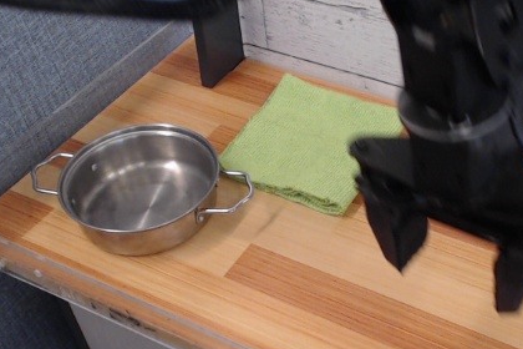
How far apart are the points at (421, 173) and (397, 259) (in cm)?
6.9
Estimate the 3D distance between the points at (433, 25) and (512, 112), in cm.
6.1
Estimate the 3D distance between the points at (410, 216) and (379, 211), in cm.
2.4
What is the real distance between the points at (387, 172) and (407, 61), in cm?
6.6
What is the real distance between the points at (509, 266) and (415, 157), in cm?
5.8
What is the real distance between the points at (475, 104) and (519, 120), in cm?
5.0
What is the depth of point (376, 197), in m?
0.32
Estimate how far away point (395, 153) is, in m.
0.32
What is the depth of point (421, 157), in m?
0.29
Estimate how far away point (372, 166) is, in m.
0.32
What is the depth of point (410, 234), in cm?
35.1
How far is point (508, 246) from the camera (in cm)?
30.1
